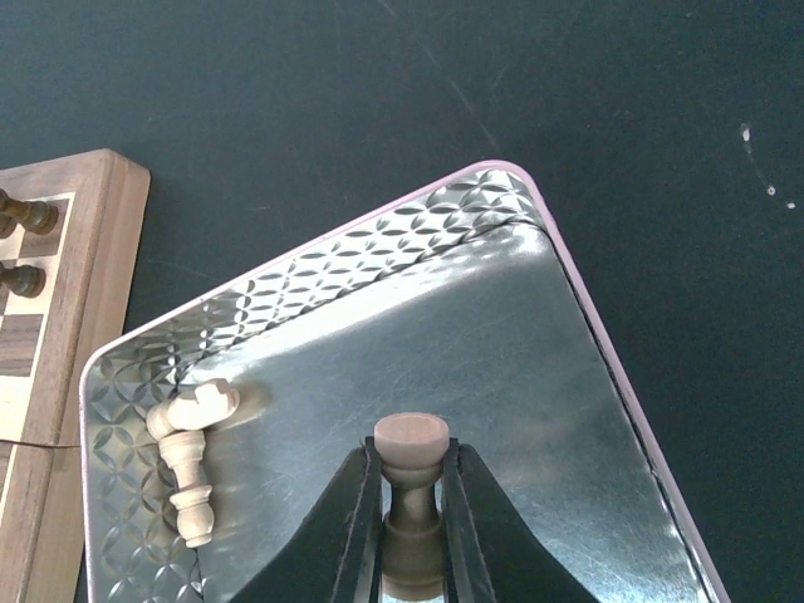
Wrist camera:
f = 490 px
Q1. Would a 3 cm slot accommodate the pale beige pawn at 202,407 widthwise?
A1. Yes

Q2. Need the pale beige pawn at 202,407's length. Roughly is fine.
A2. It comes to about 4 cm.

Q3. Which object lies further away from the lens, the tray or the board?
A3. Farther: the board

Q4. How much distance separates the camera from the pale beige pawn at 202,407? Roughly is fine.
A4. It's roughly 19 cm from the lens.

